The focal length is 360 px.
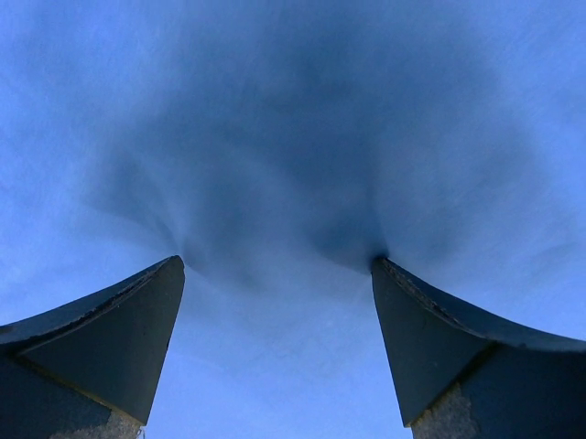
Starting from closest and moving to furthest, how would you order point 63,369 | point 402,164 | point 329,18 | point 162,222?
point 63,369, point 329,18, point 402,164, point 162,222

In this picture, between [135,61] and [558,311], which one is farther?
[558,311]

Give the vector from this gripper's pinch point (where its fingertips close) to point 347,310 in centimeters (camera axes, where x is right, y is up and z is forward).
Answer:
(3.1, -2.4, 1.7)

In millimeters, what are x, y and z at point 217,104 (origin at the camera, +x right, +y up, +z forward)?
(-25, 39, 120)

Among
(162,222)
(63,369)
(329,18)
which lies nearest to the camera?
(63,369)

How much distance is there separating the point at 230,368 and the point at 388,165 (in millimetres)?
144

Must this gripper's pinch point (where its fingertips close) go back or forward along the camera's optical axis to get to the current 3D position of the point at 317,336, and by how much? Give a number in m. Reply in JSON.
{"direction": "forward", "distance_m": 0.029}

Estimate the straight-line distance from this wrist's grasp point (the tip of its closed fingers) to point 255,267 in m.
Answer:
0.014

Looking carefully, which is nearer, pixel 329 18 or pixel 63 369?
pixel 63 369

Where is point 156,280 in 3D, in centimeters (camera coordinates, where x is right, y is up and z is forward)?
(-4.5, -2.0, 11.8)

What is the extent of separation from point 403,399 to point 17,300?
19.7cm

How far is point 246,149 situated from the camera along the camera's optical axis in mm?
128

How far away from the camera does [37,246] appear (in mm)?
165

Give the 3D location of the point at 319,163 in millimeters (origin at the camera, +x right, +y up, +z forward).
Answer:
(10, 21, 128)

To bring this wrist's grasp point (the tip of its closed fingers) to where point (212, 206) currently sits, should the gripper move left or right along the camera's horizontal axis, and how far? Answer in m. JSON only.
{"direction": "left", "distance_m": 0.026}

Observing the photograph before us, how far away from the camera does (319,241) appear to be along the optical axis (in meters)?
0.146

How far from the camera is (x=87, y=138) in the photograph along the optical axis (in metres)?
0.132

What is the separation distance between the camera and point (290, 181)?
13.3cm

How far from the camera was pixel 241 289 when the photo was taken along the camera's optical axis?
0.545 feet

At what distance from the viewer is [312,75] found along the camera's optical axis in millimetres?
112

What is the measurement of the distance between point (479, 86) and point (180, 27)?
0.092 meters

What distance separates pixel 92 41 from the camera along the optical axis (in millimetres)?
113

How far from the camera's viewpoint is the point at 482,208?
0.130 meters

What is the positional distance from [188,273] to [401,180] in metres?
0.101

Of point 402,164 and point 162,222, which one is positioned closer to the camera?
point 402,164

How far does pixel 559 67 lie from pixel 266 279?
0.418ft

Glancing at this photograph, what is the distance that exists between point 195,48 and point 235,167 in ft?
0.136
